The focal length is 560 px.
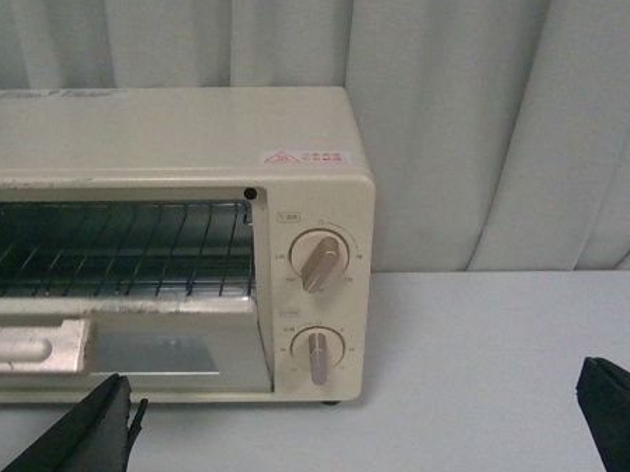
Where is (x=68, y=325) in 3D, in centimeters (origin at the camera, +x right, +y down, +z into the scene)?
(-11.7, 4.2, 25.8)

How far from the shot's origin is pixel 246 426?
16.20 inches

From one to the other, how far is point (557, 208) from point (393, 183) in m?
0.16

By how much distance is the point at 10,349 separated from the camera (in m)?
0.25

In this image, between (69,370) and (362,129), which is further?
(362,129)

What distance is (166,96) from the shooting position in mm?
455

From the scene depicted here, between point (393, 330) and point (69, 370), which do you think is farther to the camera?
point (393, 330)

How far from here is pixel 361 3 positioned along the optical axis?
17.75 inches

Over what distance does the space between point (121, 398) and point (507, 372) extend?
1.426 ft

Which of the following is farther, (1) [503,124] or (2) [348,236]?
(1) [503,124]

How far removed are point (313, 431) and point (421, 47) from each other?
32.2 centimetres

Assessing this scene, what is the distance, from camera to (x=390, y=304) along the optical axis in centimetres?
55.0

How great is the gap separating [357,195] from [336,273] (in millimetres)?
51

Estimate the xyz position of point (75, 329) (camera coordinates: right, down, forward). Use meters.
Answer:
(-0.113, 0.044, 0.257)

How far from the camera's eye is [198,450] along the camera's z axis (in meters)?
0.39

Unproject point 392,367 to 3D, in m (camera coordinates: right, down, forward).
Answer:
(0.065, 0.111, 0.474)

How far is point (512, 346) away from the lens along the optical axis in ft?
1.65

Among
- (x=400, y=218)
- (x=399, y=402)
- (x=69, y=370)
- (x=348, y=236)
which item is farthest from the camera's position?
(x=400, y=218)

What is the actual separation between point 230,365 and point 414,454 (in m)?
0.15

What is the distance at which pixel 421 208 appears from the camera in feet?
1.83

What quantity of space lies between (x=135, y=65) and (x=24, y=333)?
28.7 cm

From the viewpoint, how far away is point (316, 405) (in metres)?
0.43

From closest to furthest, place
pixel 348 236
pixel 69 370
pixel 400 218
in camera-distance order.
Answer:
pixel 69 370
pixel 348 236
pixel 400 218
